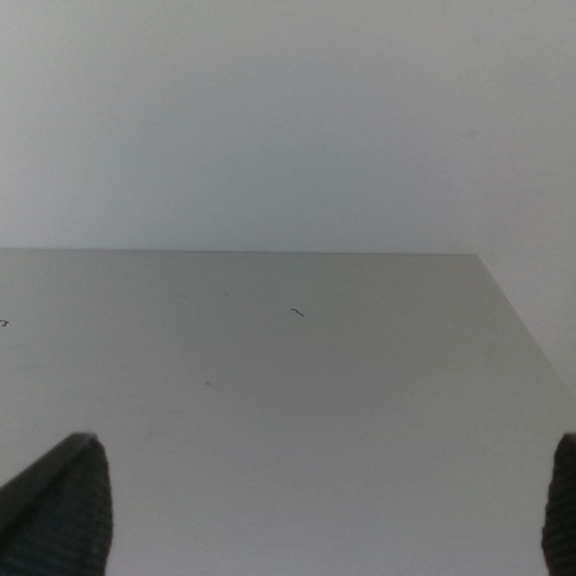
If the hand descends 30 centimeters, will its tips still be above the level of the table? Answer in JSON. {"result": false}
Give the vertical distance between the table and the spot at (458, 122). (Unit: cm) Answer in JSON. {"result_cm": 12}
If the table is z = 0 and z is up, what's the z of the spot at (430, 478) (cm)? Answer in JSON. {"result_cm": 0}
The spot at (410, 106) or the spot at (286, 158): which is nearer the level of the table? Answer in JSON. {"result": "spot at (286, 158)"}
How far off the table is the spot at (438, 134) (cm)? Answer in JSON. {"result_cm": 11}
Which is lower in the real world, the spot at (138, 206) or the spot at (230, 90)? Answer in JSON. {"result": "spot at (138, 206)"}
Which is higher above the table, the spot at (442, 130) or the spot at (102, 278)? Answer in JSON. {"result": "spot at (442, 130)"}
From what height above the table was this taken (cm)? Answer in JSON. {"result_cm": 26}
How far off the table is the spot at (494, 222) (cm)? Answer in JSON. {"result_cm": 3}
